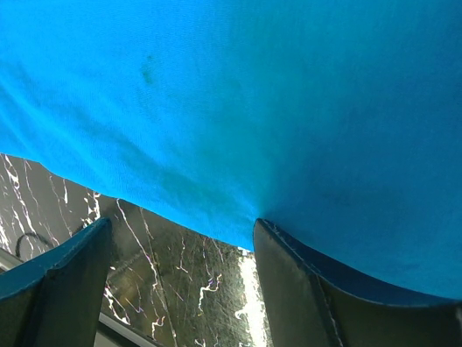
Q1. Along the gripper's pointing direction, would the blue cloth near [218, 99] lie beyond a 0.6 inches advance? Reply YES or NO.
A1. YES.

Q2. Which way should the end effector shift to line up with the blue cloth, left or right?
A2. Right.

